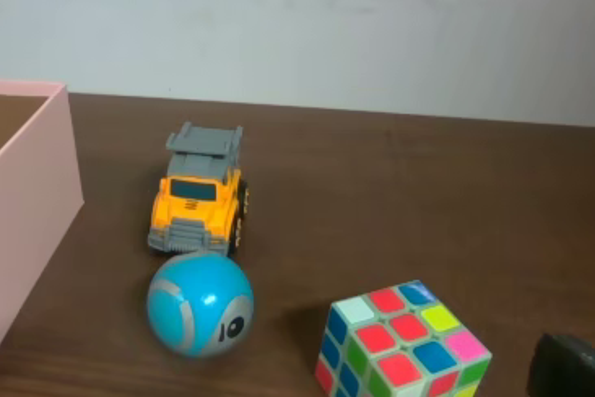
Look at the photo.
Operator: Cropping slivers off the image's upper edge, which object is lost sooner, the yellow toy truck or the blue ball?
Robot: The yellow toy truck
Operator: Rebuilding this photo as paper cutout layers, should the yellow toy truck be placed behind the multicoloured plastic puzzle cube at (402, 360)?
Robot: Yes
Operator: From the camera's view, which of the two is not the rightmost: the multicoloured plastic puzzle cube at (402, 360) or the yellow toy truck?
Robot: The yellow toy truck
Operator: Would the NumPy slice img[:, img.shape[1] // 2:] include the yellow toy truck?
Robot: No
Operator: After the wrist spins the camera half a turn around its viewing axis, where would the multicoloured plastic puzzle cube at (402, 360) be relative to the blue ball: right or left?
Robot: Left
